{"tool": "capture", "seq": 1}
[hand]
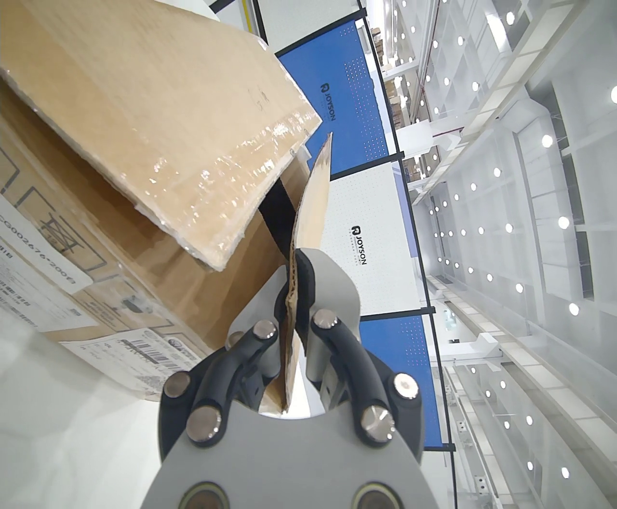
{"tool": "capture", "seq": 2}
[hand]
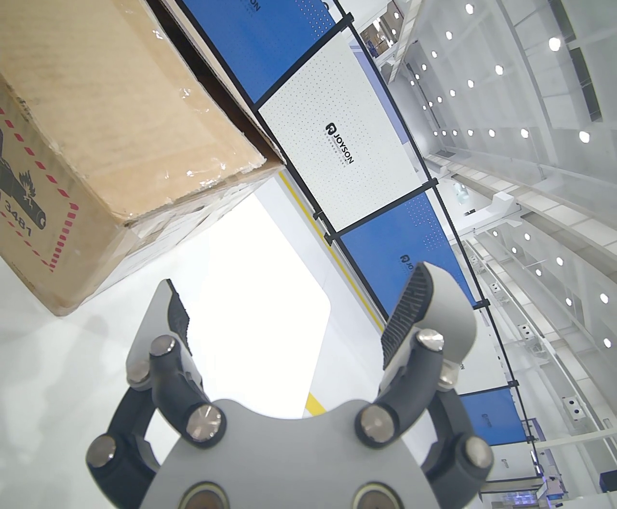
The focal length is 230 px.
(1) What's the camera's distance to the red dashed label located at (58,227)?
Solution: Close to 13 centimetres.
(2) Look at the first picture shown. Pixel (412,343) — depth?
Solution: Pixel (412,343) sits about 228 centimetres away.
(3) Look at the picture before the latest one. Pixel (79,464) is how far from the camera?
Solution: Close to 17 centimetres.
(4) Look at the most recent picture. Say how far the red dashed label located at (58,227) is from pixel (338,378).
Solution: They're about 180 centimetres apart.
